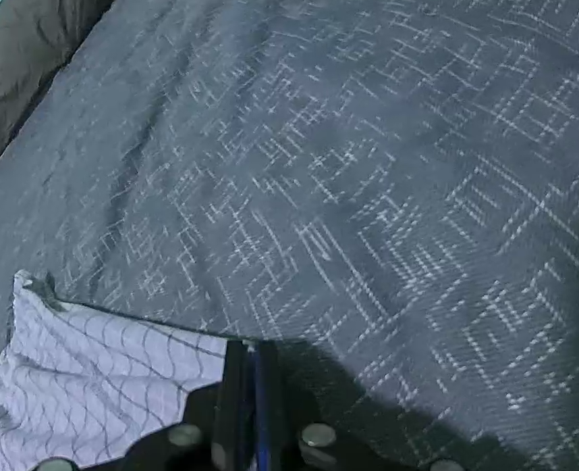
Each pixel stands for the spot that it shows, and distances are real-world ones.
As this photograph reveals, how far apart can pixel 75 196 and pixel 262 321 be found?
0.254 metres

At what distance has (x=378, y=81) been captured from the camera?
0.514 feet

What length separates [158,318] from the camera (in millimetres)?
179

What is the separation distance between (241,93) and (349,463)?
192 millimetres

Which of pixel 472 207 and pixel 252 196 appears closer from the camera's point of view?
pixel 472 207

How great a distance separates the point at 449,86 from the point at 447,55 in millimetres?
16

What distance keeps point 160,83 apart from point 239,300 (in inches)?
8.55

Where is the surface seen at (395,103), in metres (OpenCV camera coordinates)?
(0.041, -0.049, 0.147)

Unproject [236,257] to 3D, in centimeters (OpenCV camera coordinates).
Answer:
(-2.1, 0.9, 16.3)

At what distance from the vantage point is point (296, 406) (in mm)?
94

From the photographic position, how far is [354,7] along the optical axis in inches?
7.33

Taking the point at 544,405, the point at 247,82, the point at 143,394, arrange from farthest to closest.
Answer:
1. the point at 247,82
2. the point at 143,394
3. the point at 544,405

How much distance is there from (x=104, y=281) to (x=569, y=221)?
0.232 metres

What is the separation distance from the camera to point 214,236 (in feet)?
0.589

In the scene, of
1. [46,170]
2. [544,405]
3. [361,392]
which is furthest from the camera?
[46,170]

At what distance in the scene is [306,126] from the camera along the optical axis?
17.3 cm

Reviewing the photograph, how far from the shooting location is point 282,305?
0.454 ft

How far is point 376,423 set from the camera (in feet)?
0.334

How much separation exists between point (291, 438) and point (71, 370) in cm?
17.4

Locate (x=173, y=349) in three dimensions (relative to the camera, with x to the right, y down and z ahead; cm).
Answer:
(-4.7, 4.7, 16.0)

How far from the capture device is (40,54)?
581mm

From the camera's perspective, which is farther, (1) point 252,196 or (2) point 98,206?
(2) point 98,206

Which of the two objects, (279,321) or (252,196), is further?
(252,196)
